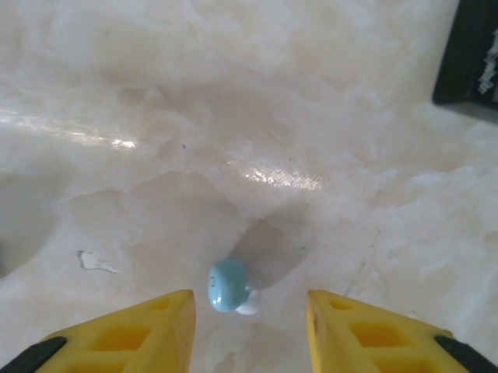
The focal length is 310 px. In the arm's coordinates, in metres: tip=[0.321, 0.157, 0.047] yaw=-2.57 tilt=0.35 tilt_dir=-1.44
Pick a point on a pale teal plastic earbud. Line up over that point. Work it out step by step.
Pale teal plastic earbud: pixel (229, 291)
Where the gripper would land: (239, 267)
Gap right in the picture ≈ -0.004 m
Gap up in the picture ≈ -0.007 m
Picture right, in the arm's axes = (cos(yaw), sin(yaw)) = (cos(-2.57), sin(-2.57)) = (-0.841, -0.541)
Picture up, in the arm's axes = (-sin(yaw), cos(yaw)) = (0.541, -0.841)
Move = gap right × picture right + gap up × picture up = -0.004 × (-0.841, -0.541) + (-0.007) × (0.541, -0.841) = (0.000, 0.008) m
Target = tip + move = (0.321, 0.157) + (0.000, 0.008) = (0.321, 0.165) m
Distance to move = √(0.000² + 0.008²) = 0.008 m
Lined up to begin with (within 0.02 m)? 0.008 < 0.02, so yes
